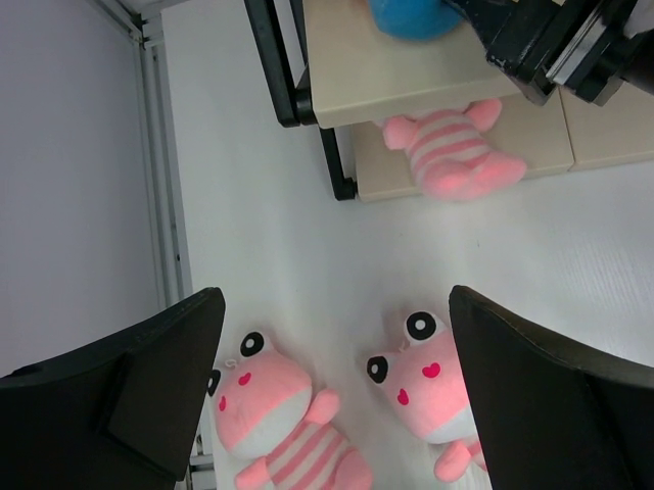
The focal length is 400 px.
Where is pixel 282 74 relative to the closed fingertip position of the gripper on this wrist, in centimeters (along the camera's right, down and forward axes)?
(-3.3, -12.9, 10.5)

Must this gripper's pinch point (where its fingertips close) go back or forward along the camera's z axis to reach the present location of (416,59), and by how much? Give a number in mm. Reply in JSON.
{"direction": "forward", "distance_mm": 96}

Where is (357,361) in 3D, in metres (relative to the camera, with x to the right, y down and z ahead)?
(0.028, 0.132, 0.454)

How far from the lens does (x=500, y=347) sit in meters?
0.102

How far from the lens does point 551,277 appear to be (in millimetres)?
427

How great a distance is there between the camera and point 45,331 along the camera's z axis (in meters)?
0.381

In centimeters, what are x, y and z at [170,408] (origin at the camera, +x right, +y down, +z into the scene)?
(-4.2, 4.3, 10.4)

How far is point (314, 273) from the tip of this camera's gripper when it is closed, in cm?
33.0

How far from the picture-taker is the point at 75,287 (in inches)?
16.72

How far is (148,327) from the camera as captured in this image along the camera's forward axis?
0.102 meters

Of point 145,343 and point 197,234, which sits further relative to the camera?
point 197,234

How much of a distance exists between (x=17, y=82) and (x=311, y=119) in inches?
13.53

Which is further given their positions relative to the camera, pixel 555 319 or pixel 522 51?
pixel 555 319

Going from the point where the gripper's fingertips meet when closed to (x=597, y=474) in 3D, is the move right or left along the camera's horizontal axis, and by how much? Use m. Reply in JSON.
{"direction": "right", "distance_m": 0.045}

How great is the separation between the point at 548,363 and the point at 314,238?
0.412 meters

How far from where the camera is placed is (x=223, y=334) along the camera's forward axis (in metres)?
0.490

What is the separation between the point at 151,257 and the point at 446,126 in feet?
1.375

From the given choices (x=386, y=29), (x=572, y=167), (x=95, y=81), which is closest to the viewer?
(x=386, y=29)

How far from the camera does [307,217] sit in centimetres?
49.0

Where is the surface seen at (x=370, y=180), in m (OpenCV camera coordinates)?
(0.043, -0.074, 0.451)

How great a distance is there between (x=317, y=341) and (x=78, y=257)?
11.12 inches

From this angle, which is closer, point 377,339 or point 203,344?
point 203,344

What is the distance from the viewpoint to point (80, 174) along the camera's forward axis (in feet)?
1.510

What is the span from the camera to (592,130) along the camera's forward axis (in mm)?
416

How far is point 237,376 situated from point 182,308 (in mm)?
319

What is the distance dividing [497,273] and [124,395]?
0.421 meters

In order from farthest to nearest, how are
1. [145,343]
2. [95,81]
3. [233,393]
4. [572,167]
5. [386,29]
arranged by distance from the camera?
[95,81] > [572,167] > [233,393] > [386,29] > [145,343]
